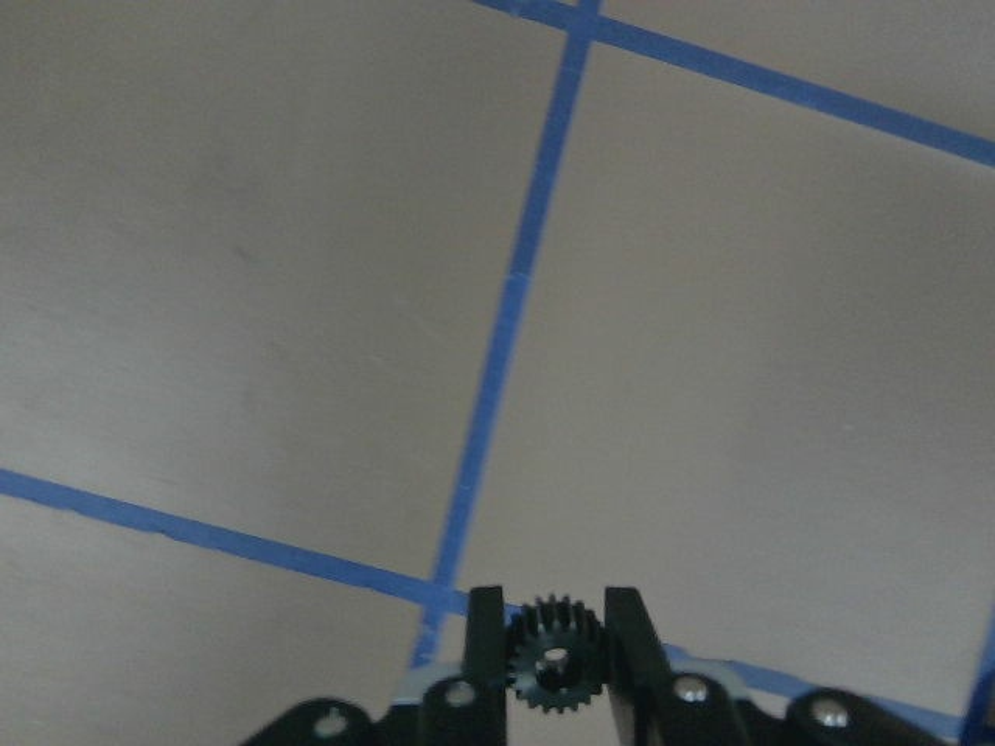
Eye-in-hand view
### How far away does the small black bearing gear sit from the point where this was shot? Use cm. Number only.
13.8

### How broad is the small black bearing gear? Use cm. Number only.
1.8

